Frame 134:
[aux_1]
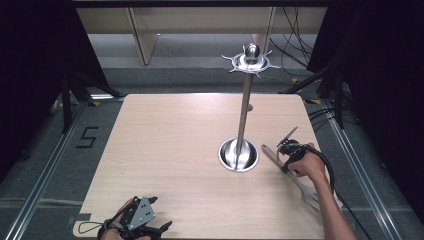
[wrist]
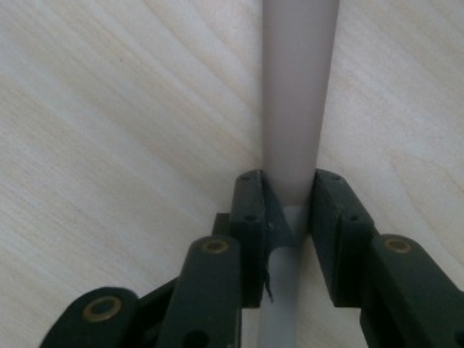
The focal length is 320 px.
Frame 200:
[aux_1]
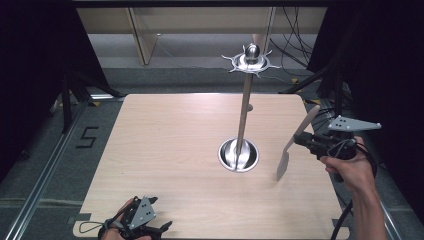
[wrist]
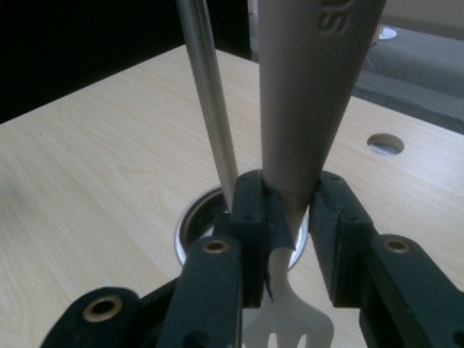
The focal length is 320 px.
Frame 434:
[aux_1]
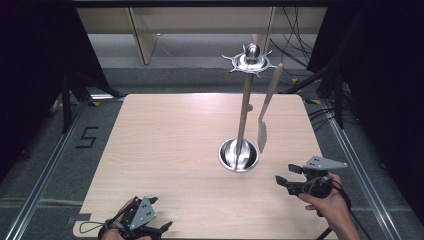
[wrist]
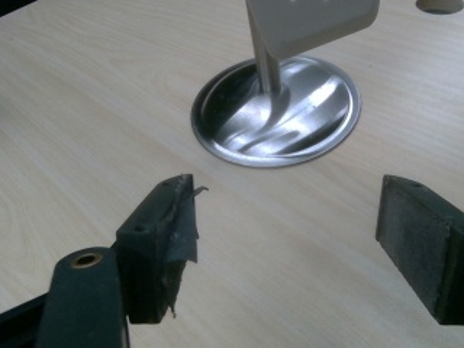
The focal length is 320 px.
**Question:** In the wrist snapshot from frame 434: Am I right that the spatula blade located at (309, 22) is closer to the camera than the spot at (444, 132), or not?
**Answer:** Yep.

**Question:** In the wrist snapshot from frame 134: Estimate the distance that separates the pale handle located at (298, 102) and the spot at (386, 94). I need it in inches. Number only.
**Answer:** 1.9

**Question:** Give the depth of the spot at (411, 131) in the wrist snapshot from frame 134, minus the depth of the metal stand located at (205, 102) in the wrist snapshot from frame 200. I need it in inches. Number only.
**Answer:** -4.8

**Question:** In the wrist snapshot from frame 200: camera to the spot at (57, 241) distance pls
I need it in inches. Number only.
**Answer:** 15.0

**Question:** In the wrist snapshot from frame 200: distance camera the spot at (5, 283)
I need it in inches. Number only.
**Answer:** 13.8

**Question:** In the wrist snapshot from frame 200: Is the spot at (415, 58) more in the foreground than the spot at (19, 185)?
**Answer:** Nope.

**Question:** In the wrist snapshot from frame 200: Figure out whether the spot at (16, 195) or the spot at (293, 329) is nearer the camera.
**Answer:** spot at (293, 329)

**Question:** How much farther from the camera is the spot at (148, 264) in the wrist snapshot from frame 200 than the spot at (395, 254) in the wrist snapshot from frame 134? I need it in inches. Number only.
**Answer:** 10.8

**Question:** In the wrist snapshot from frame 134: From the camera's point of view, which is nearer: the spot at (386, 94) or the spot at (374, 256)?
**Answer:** spot at (374, 256)

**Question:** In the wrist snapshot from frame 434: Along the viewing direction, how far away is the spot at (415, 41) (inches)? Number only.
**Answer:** 11.7

